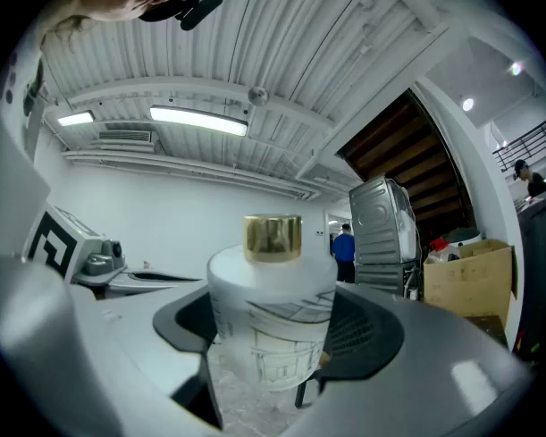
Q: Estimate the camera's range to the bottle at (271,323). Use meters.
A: 0.049 m
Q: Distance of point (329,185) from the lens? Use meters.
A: 2.422 m
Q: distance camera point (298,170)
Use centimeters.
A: 242.3 cm
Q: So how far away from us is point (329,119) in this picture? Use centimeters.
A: 141.5 cm
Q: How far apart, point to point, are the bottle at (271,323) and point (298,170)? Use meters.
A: 2.604 m
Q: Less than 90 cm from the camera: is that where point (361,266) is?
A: nope
